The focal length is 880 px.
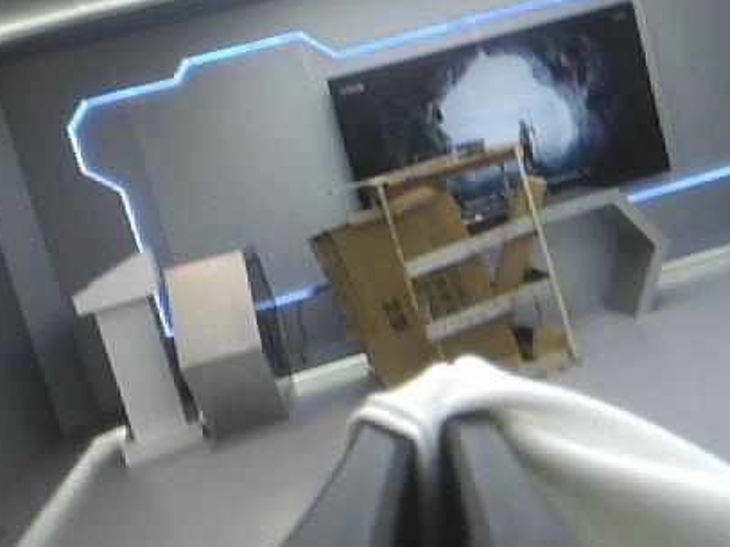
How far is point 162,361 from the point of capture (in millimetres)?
4978

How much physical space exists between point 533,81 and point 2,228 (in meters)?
3.438

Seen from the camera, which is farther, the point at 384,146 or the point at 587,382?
the point at 384,146

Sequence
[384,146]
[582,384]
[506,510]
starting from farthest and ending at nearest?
[384,146]
[582,384]
[506,510]

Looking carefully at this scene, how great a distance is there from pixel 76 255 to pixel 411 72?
7.851 feet

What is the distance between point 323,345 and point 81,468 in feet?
5.110

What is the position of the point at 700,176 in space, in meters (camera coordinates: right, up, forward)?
(2.325, 0.672, 6.007)

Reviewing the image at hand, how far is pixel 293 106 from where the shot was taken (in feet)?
18.529

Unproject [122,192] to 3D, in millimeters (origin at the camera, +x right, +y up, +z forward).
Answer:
(-1505, 509, 5657)

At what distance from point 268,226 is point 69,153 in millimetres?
1297

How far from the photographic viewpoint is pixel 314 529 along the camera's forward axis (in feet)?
0.288

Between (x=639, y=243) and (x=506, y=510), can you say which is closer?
(x=506, y=510)

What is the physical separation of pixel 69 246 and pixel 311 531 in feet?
19.266

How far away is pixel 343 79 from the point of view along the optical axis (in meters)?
5.612

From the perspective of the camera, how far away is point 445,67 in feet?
18.570

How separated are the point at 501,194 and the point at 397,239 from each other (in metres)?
0.752

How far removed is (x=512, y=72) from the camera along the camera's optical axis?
571.4 cm

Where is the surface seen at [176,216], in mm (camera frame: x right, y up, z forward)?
(-1163, 360, 5593)

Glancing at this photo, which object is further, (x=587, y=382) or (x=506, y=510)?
(x=587, y=382)

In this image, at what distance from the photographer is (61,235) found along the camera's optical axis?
566.0 cm

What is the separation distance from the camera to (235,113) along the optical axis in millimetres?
5611

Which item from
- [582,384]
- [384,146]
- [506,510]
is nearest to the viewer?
[506,510]

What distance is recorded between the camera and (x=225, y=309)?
4840 mm
